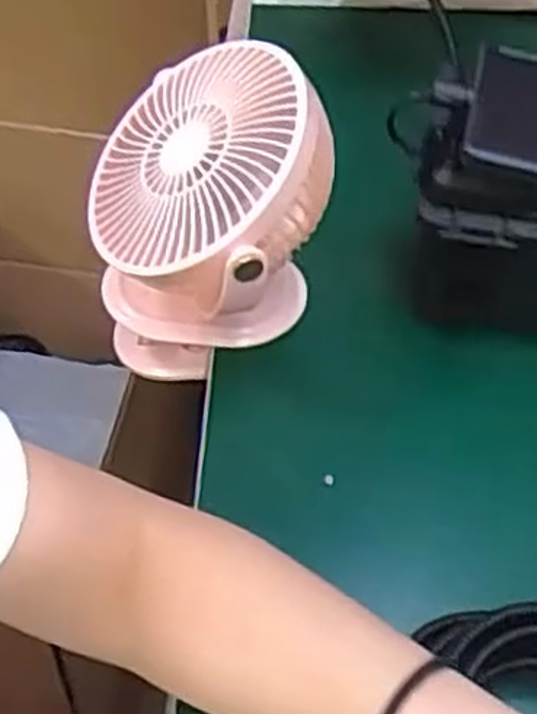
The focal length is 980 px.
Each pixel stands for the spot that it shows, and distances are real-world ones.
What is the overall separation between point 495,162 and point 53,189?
832 millimetres

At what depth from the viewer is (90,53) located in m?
1.610

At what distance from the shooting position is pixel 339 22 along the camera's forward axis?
866 mm

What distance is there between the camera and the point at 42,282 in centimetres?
131.4

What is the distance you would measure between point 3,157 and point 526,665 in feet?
3.176

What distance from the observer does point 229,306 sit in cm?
55.0

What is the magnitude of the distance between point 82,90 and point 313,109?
47.51 inches

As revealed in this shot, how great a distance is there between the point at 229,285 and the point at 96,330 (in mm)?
839

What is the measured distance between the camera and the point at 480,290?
0.590m

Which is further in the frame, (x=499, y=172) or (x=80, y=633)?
(x=499, y=172)

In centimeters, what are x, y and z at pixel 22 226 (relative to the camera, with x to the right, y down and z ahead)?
(-31.8, -16.9, 126.9)

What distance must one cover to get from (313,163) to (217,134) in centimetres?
5.7

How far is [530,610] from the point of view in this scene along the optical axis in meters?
0.449

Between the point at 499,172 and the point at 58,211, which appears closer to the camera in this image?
the point at 499,172

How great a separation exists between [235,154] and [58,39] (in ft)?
3.938

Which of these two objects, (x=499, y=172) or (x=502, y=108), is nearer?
(x=499, y=172)

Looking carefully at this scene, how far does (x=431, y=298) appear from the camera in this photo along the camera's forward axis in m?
0.606

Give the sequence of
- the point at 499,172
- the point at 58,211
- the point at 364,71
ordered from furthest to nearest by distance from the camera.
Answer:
the point at 58,211, the point at 364,71, the point at 499,172

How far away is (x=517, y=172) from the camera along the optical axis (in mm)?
498

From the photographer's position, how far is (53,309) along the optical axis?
4.365 feet

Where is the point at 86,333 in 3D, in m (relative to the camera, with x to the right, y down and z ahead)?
(-0.249, -0.032, 1.345)

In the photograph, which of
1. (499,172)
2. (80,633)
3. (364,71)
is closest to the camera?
(80,633)

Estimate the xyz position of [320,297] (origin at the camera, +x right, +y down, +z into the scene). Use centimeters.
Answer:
(3.4, -3.8, 62.8)
